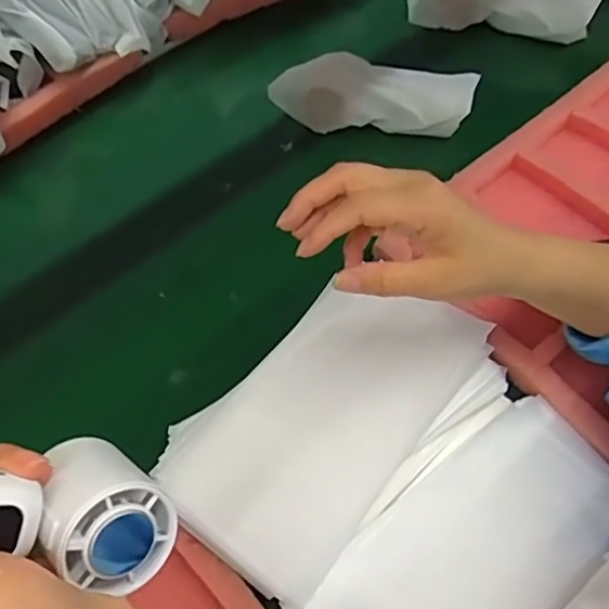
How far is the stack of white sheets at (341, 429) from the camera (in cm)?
45.7
